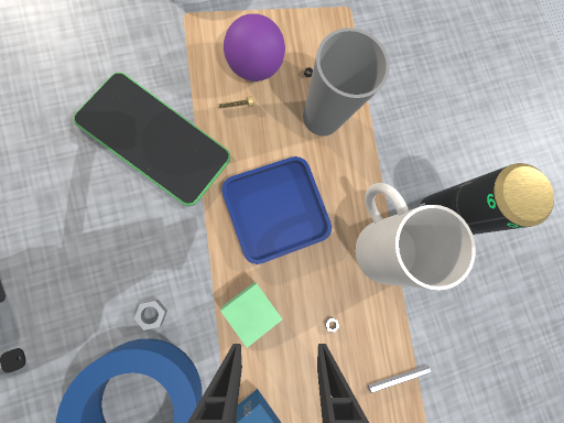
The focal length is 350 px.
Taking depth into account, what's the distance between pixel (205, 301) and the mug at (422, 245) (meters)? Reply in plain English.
The direct distance between pixel (205, 301) and the mug at (422, 245) works out to 0.241m.
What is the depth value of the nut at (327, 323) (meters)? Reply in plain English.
Along the camera's viewing axis, the nut at (327, 323) is 0.374m out.
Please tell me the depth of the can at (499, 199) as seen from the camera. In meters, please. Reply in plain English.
Measured from the camera, the can at (499, 199) is 0.283m away.
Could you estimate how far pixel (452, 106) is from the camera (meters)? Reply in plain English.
The estimated depth of pixel (452, 106) from the camera is 0.442m.
